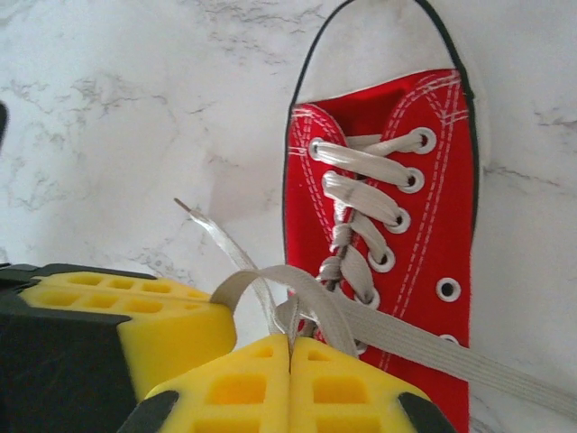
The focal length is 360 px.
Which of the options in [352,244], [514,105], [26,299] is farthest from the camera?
[514,105]

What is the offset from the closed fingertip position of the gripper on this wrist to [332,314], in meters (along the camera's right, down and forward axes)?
(0.013, -0.007, 0.016)

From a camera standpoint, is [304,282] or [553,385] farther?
[553,385]

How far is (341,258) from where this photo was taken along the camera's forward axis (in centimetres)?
13.1

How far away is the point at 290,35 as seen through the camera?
0.214 meters

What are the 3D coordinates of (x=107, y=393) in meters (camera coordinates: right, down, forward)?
(-0.047, 0.046, 0.092)

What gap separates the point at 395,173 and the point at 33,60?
1.355 feet

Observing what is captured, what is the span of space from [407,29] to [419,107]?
3.2 centimetres

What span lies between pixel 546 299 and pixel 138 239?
240 millimetres

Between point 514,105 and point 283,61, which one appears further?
point 283,61

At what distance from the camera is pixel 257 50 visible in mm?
225

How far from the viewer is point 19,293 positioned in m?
0.102

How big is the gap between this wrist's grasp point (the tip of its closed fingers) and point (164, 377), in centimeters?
3.6

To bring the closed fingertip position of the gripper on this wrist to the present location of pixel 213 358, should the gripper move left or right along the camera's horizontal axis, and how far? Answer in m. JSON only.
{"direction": "left", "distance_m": 0.024}

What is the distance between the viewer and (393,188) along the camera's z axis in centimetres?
13.0

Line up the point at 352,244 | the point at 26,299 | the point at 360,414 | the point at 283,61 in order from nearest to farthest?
the point at 360,414 < the point at 26,299 < the point at 352,244 < the point at 283,61

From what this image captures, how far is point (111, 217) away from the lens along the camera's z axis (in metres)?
0.273

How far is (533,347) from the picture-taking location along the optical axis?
13.9cm

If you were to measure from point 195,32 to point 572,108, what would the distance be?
23.2 cm

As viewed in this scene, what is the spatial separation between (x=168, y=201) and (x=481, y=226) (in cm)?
19.2

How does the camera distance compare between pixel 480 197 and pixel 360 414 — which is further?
pixel 480 197

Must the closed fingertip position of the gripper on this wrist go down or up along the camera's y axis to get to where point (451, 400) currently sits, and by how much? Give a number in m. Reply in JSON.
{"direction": "down", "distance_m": 0.027}

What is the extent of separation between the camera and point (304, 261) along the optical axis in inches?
6.01

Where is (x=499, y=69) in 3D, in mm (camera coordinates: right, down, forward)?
(94, -67, 158)

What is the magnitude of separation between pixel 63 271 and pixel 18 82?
36.5 cm

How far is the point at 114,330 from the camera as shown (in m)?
0.091

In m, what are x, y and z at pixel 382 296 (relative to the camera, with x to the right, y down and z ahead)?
(0.034, 0.028, 0.127)
